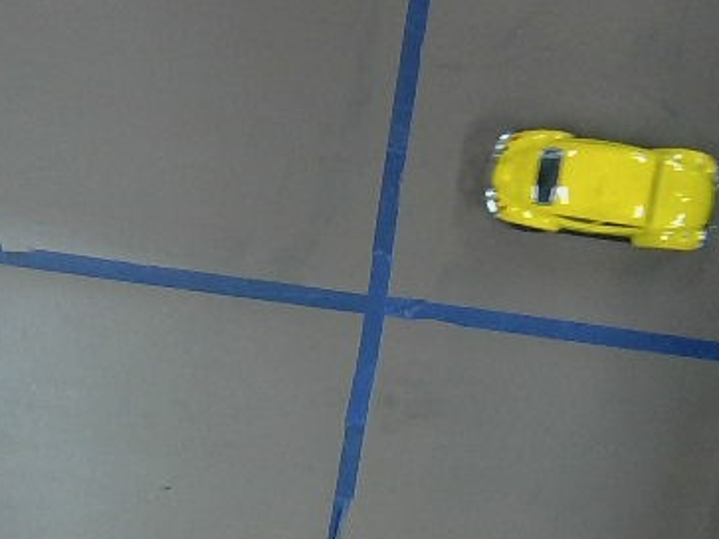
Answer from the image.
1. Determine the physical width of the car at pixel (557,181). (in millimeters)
roughly 44 millimeters
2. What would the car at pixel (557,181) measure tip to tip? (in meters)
roughly 0.109 meters
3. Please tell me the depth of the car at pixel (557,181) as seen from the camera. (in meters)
roughly 0.444 meters
